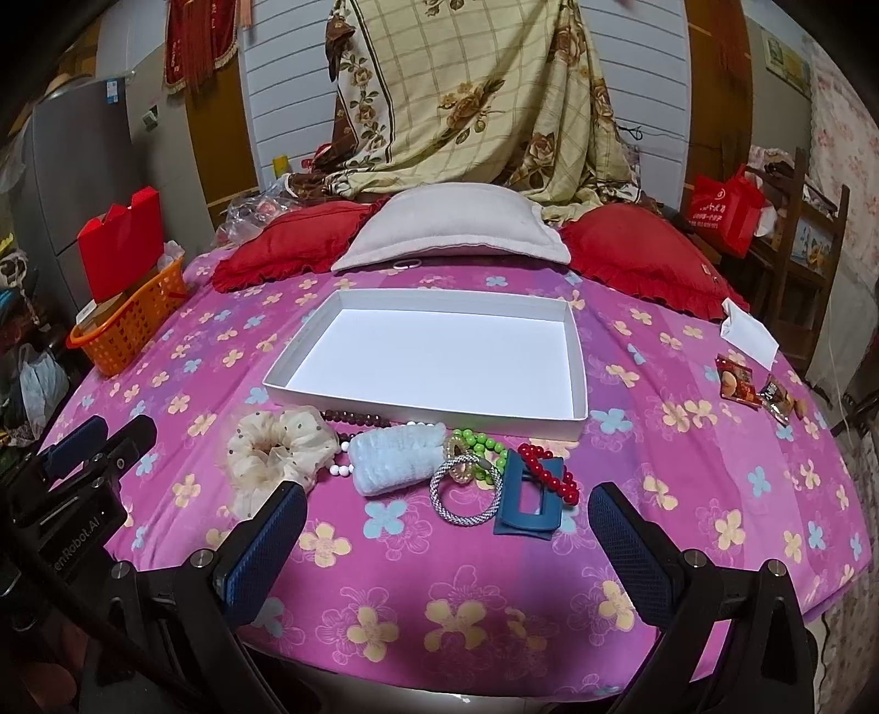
I need the width of the light blue scrunchie @ (396, 459). Give it in millimeters. Answer in JSON. Answer: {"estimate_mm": 49}
Tell me how long the light blue scrunchie @ (396, 459) is, end to end. Give it in millimeters. Answer in JSON. Answer: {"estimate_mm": 83}
Need depth of the cream dotted scrunchie @ (274, 446) from the camera. Give it in millimeters. Answer in JSON. Answer: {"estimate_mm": 284}
